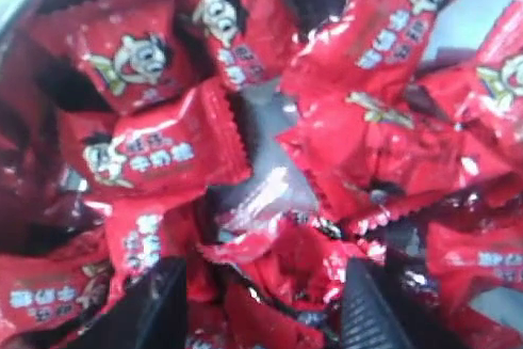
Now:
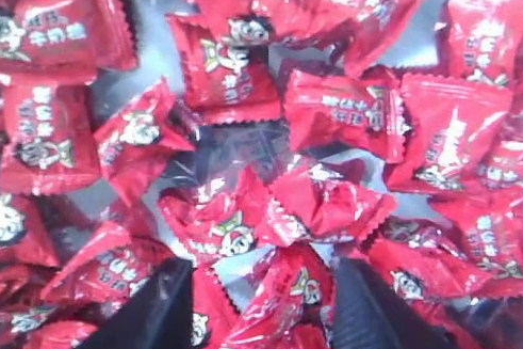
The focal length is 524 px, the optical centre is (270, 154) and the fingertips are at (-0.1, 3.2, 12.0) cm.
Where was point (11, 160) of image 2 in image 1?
[118, 294]
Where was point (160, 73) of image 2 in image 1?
[277, 181]
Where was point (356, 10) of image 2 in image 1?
[513, 126]
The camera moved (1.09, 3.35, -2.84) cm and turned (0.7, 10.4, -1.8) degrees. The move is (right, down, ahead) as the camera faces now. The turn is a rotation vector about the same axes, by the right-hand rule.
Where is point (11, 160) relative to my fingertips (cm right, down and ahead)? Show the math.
Same point in image 1: (118, 294)
Lens distortion: small
Corrected for the turn = (118, 294) rotated by (-0.7, -10.4, 1.8) degrees = (2, 305)
Disparity in y = 305 - 160 = 145 px
Pixels from centre = 305 - 154 = 151 px
Depth = (focal length × move down - pixels from centre × move ahead) / disparity = (524 × 3.35 - 151 × (-2.84)) / 145 = (1755.4 - (-428.84)) / 145 = 2184.24 / 145 = 15.1 cm
Right of the camera = (x - centre x) × depth / focal length = (11 - 270) × 15.1 / 524 = -7.5 cm
Down from the camera = (y - centre y) × depth / focal length = (160 - 154) × 15.1 / 524 = 0.2 cm
From the fingertips = (right, down, depth) - fingertips = (-7.5, 0.2, 15.1) - (-0.1, 3.2, 12.0) = (-7.4, -3.0, 3.1) cm
Between the fingers? no
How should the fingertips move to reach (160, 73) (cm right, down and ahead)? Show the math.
Same point in image 1: (277, 181)
Lens distortion: small
Corrected for the turn = (277, 181) rotated by (-0.7, -10.4, 1.8) degrees = (180, 187)
Disparity in y = 187 - 73 = 114 px
Pixels from centre = 187 - 154 = 33 px
Depth = (focal length × move down - pixels from centre × move ahead) / disparity = (524 × 3.35 - 33 × (-2.84)) / 114 = (1755.4 - (-93.72)) / 114 = 1849.12 / 114 = 16.2 cm
Right of the camera = (x - centre x) × depth / focal length = (160 - 270) × 16.2 / 524 = -3.4 cm
Down from the camera = (y - centre y) × depth / focal length = (73 - 154) × 16.2 / 524 = -2.5 cm
From the fingertips = (right, down, depth) - fingertips = (-3.4, -2.5, 16.2) - (-0.1, 3.2, 12.0) = (-3.3, -5.7, 4.2) cm
Between the fingers? no
